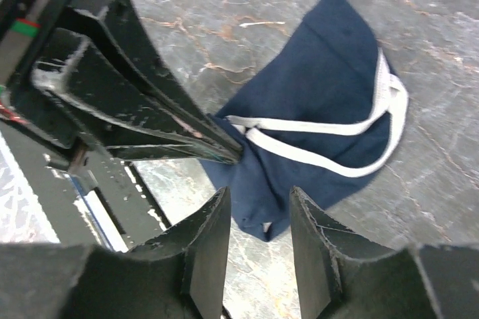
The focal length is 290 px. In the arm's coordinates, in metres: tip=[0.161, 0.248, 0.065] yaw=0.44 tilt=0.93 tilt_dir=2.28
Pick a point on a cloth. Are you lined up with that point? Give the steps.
Cloth: pixel (315, 116)
Going straight down, the gripper lands at: (283, 185)
Gap right in the image ≈ 0.020 m
Gap up in the image ≈ 0.046 m
Image right, in the arm's axes = (cos(yaw), sin(yaw)) = (cos(0.44), sin(0.44)) = (0.905, 0.426)
Image up, in the arm's axes = (-sin(yaw), cos(yaw)) = (-0.426, 0.905)
Move = gap right * image right + gap up * image up = 0.020 * (0.905, 0.426) + 0.046 * (-0.426, 0.905) = (-0.001, 0.050) m
Goal = tip + move = (0.161, 0.248) + (-0.001, 0.050) = (0.160, 0.298) m
Distance to move = sqrt((-0.001)^2 + 0.050^2) = 0.050 m
Lined up (within 0.02 m)? 0.050 >= 0.02, so no
